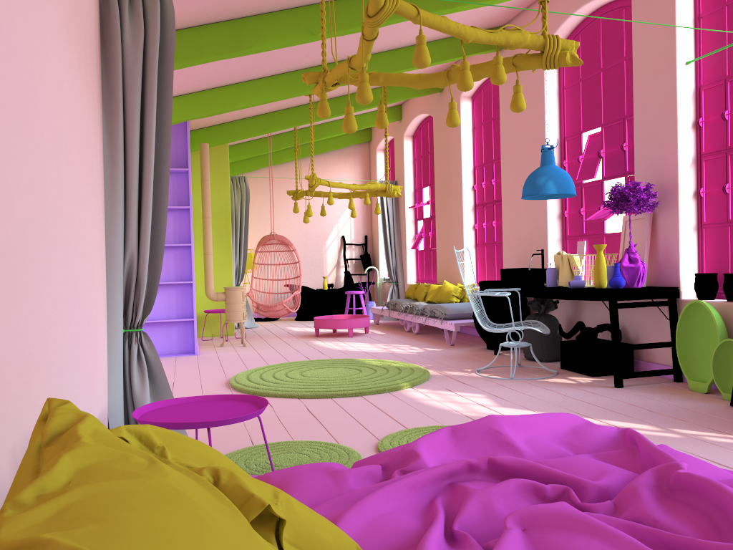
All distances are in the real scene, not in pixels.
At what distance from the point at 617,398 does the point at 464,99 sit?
6.02m

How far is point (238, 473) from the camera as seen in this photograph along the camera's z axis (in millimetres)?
1319

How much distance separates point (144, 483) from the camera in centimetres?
93

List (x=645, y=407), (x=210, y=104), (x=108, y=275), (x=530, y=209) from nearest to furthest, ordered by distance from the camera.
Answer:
(x=108, y=275)
(x=645, y=407)
(x=210, y=104)
(x=530, y=209)

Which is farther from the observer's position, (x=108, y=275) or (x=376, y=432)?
(x=376, y=432)

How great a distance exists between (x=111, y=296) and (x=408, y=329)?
22.9ft

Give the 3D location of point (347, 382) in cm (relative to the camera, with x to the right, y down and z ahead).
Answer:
(-17, 87, 553)

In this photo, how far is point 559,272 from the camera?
251 inches

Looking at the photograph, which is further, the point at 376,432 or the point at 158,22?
the point at 376,432

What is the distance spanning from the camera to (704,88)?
5395 millimetres

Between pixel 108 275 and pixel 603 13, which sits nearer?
pixel 108 275

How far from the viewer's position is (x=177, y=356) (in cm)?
794

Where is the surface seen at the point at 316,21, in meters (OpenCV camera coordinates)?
(-0.44, -2.26, 5.49)

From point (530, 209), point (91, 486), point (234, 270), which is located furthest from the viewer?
point (234, 270)

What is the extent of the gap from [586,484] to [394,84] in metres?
3.43

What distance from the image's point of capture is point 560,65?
3.96 metres

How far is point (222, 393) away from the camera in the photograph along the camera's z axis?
18.1 feet

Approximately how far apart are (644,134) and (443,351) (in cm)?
331

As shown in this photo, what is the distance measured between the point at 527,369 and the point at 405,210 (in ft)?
20.8

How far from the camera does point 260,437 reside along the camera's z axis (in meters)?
4.03

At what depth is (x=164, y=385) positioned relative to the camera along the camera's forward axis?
350 cm

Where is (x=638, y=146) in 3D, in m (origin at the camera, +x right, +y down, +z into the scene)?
(2.53, -1.26, 5.89)

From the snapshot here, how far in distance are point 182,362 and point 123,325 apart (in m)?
4.12
